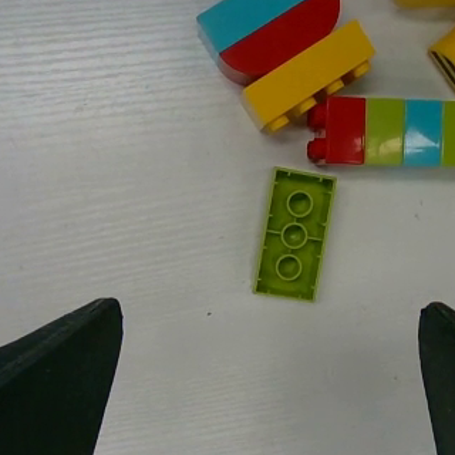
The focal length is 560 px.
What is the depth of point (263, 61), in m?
0.254
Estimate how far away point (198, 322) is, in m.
0.292
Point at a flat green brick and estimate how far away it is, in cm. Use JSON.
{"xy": [295, 233], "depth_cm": 27.9}
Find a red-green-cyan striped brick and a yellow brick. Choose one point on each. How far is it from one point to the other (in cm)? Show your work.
Red-green-cyan striped brick: at (398, 131), depth ≈ 26.4 cm
Yellow brick: at (306, 77), depth ≈ 25.6 cm
Difference in the image plane ≈ 5.0 cm
Depth difference = 26.4 − 25.6 = 0.8 cm
Straight-line distance = √(difference in the image plane² + depth difference²) = √(5.0² + 0.8²) = 5.1 cm
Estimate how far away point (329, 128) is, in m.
0.261
